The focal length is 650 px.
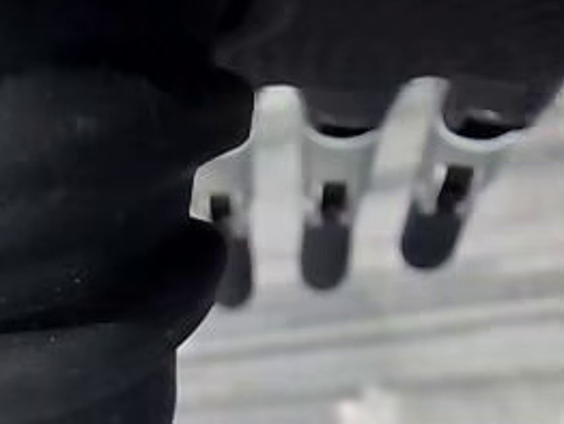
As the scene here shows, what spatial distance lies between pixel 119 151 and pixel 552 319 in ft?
1.826

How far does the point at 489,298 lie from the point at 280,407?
0.208 meters

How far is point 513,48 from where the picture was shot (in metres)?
0.098

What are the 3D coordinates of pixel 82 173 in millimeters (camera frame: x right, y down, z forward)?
(-15, -3, 52)

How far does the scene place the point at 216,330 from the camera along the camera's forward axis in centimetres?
62.8

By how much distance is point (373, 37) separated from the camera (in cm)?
9.3

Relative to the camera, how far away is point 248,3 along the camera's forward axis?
71 mm

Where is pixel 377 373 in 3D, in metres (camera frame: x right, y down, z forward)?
(0.086, 0.143, 0.571)

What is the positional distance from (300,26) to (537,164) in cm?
56.0

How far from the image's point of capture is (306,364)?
59.1cm

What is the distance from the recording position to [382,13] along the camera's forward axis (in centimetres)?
8.8

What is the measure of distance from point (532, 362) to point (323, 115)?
478 millimetres

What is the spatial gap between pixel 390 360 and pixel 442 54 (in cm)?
50.3

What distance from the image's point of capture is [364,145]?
152 millimetres

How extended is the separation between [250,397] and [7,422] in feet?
1.850

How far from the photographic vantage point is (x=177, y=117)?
0.058 m

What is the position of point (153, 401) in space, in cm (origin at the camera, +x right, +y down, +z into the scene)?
(-1.3, 1.9, 6.5)

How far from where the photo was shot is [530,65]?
10.3cm
